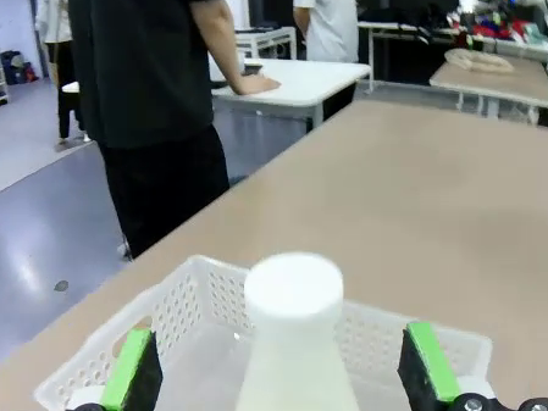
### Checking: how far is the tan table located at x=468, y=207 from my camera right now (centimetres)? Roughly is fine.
64 cm

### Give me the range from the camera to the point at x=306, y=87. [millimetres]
1400 mm

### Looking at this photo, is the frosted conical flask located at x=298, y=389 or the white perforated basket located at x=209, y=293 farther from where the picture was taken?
the white perforated basket

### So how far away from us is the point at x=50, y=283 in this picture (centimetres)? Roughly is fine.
210 cm

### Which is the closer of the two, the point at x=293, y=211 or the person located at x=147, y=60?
the point at x=293, y=211

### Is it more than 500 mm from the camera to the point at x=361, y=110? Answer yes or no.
yes

